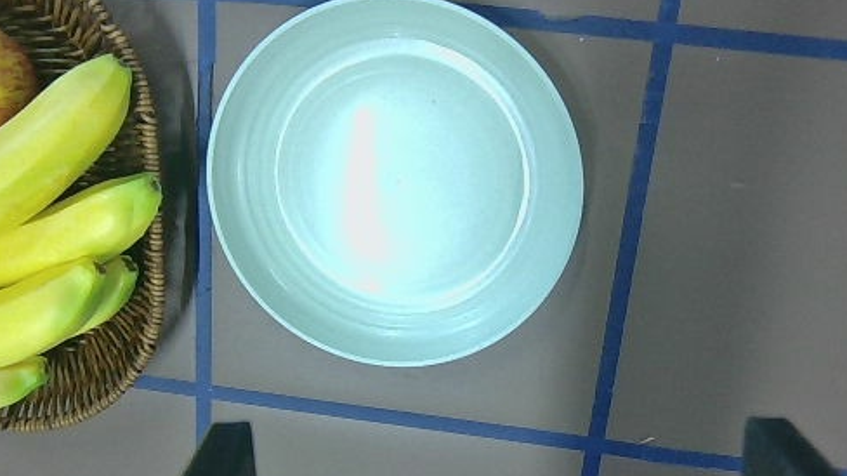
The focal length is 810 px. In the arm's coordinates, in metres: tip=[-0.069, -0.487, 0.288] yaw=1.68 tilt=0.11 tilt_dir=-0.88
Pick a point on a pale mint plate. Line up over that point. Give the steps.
Pale mint plate: pixel (396, 172)
Spot straight below the gripper: (521, 173)
Error right in the image ≈ -0.066 m
Error up in the image ≈ -0.001 m
Image right, in the arm's axes = (cos(yaw), sin(yaw)) = (cos(1.68), sin(1.68)) = (-0.109, 0.994)
Image up, in the arm's axes = (-sin(yaw), cos(yaw)) = (-0.994, -0.109)
Move = error right · image right + error up · image up = -0.066 · (-0.109, 0.994) + (-0.001) · (-0.994, -0.109) = (0.008, -0.065) m
Goal = tip + move = (-0.069, -0.487) + (0.008, -0.065) = (-0.061, -0.552) m
Distance to move = √(0.008² + (-0.065)²) = 0.065 m
Lined up before moving (within 0.02 m)? 0.065 ≥ 0.02, so no
